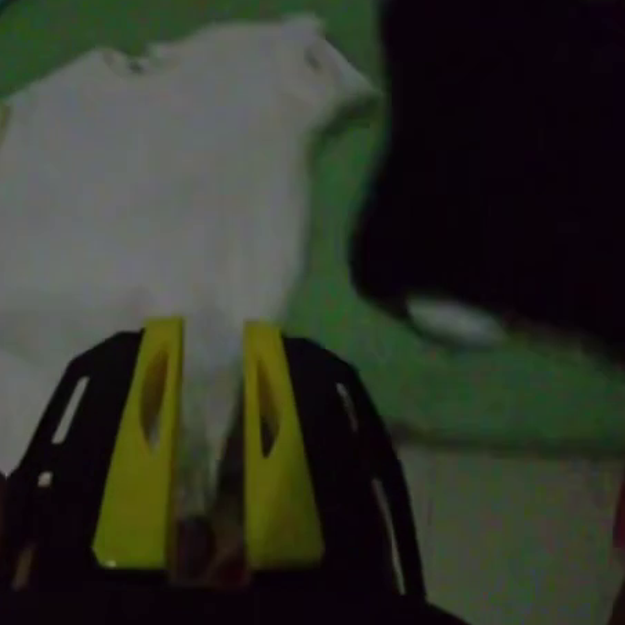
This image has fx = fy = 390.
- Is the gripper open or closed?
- Partly open
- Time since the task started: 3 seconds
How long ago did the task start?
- The task started 3 seconds ago.
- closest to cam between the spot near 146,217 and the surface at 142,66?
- the spot near 146,217
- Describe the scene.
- A dim, blurry view shows a white short-sleeved shirt spread on a green surface, with a large black shape at the upper right. A black gripper with yellow fingers reaches in from the bottom. A pale surface shows beyond the green edge at the lower right.
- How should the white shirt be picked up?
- Pinch the fabric gently and lift it slowly so it doesn't snag or bunch up.
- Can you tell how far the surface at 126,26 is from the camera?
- 539 millimetres
